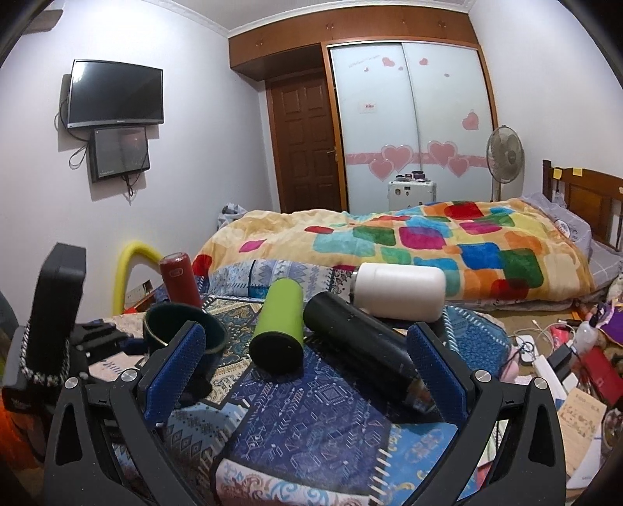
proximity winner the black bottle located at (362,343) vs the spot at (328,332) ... black bottle located at (362,343)
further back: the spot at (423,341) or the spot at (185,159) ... spot at (185,159)
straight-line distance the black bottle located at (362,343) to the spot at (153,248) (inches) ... 58.2
